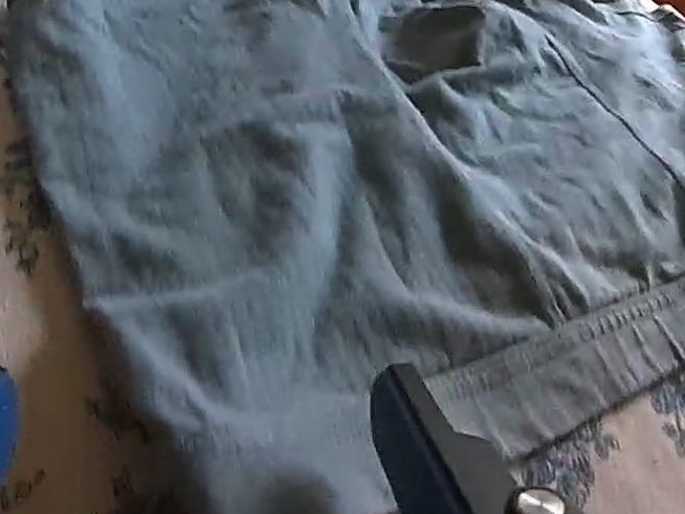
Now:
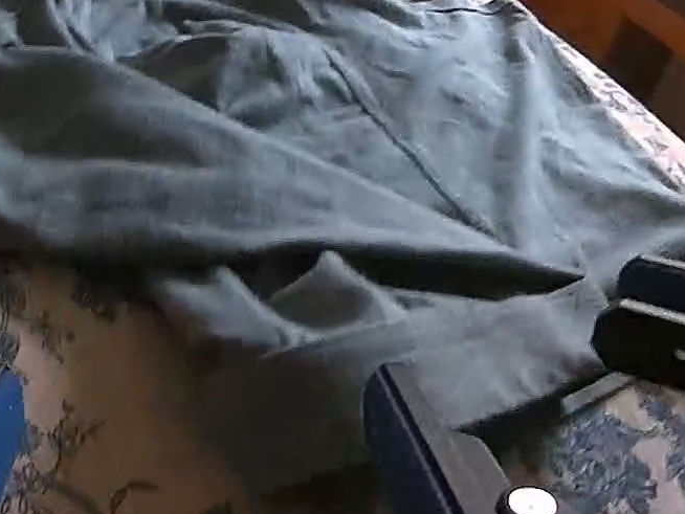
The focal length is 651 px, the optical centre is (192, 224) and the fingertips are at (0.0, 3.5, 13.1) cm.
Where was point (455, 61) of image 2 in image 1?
[640, 54]
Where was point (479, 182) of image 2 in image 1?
[674, 148]
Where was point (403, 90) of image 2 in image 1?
[606, 71]
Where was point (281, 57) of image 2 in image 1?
[520, 29]
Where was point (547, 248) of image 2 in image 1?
out of view
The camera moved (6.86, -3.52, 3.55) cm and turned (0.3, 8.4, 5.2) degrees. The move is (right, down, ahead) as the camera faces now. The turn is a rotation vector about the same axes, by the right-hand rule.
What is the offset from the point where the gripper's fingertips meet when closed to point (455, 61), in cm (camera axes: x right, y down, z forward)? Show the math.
Same point in image 1: (640, 54)
Lens distortion: too large to triangulate
Depth by eye ≈ 29.0 cm
Right of the camera ≈ 12.7 cm
Down from the camera ≈ -7.9 cm
From the fingertips = (right, down, depth) - fingertips = (12.7, -7.9, 29.0) - (0.0, 3.5, 13.1) = (12.7, -11.4, 15.9) cm
Would closing now pinch that exact spot? no
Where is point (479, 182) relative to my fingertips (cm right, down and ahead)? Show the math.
Same point in image 1: (674, 148)
Lens distortion: too large to triangulate
Depth by eye ≈ 22.8 cm
Right of the camera ≈ 10.8 cm
Down from the camera ≈ -1.6 cm
From the fingertips = (right, down, depth) - fingertips = (10.8, -1.6, 22.8) - (0.0, 3.5, 13.1) = (10.8, -5.1, 9.7) cm
Would closing now pinch that exact spot? no
